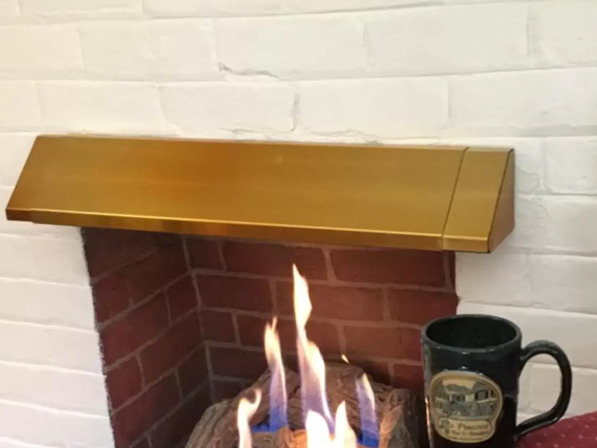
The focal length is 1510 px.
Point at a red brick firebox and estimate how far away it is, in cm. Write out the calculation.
Position in the image: (220, 335)
Endpoints: (107, 385), (452, 254)
Apparent size = √((452 − 107)² + (385 − 254)²) = 369 px
Actual size ≈ 57.3 cm
Depth = focal length × actual size / apparent size = 1510 × 57.3 / 369 = 234.5 cm
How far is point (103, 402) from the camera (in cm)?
223.9
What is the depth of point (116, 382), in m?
2.253
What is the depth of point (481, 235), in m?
1.771
